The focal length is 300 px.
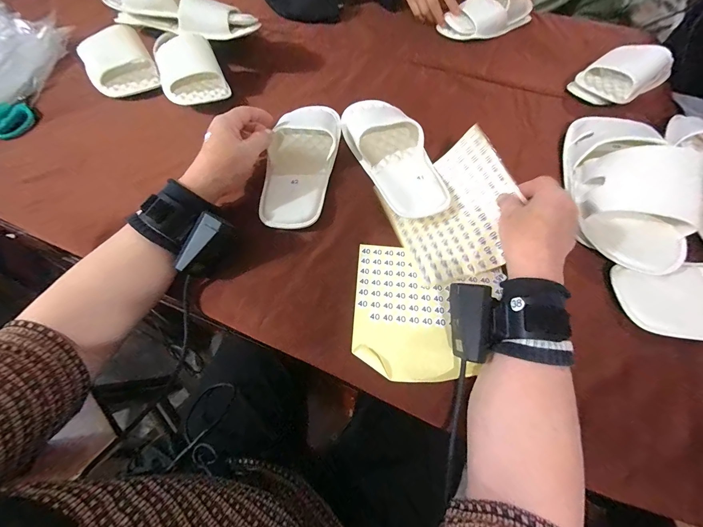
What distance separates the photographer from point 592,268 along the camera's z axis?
1.159 ft

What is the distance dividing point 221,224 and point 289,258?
85 mm

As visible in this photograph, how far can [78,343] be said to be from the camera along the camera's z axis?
28.7 centimetres

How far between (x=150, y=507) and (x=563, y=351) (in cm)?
35.6

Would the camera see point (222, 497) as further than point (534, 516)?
Yes

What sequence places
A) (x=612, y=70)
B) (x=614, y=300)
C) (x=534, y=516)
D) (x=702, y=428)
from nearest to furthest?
(x=534, y=516)
(x=702, y=428)
(x=614, y=300)
(x=612, y=70)

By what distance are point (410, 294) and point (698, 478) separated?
28.3cm

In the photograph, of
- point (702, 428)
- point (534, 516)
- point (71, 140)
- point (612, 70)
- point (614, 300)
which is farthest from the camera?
point (612, 70)

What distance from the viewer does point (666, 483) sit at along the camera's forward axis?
0.257m

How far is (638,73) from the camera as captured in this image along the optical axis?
1.730ft

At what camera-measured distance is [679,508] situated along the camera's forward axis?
252 mm

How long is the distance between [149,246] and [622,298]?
51.7 cm

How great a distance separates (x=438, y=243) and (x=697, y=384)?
0.279 metres

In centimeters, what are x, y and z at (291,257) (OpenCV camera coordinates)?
(-7.2, -0.7, 36.4)

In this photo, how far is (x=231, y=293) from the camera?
1.107 feet

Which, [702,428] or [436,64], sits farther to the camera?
[436,64]

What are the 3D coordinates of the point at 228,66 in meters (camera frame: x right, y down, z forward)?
(-0.228, -0.366, 0.563)

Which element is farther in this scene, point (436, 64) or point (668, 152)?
point (436, 64)

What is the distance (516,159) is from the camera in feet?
1.608

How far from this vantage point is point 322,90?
55.1cm

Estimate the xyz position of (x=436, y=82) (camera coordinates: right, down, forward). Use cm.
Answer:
(16.6, -35.4, 59.3)

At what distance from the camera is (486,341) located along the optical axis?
270mm

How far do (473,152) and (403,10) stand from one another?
0.562m
